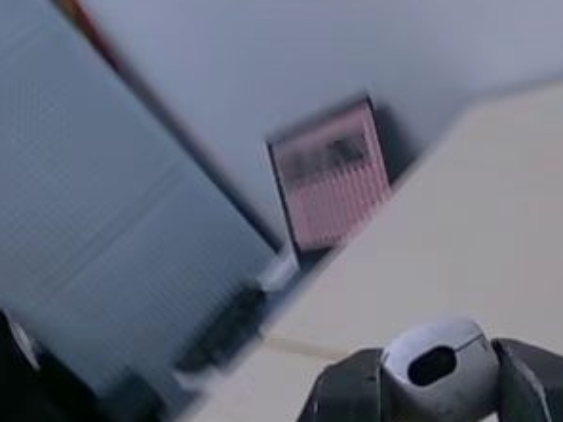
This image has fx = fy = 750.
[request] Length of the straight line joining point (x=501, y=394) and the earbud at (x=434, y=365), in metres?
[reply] approx. 0.01 m
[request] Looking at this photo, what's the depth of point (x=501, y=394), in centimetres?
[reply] approx. 9 cm
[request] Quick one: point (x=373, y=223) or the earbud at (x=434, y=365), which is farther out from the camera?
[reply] point (x=373, y=223)
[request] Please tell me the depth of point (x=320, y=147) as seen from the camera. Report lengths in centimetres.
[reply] approx. 102 cm
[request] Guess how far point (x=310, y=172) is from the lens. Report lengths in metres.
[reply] approx. 1.07 m
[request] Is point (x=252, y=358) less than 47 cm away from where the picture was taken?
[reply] no
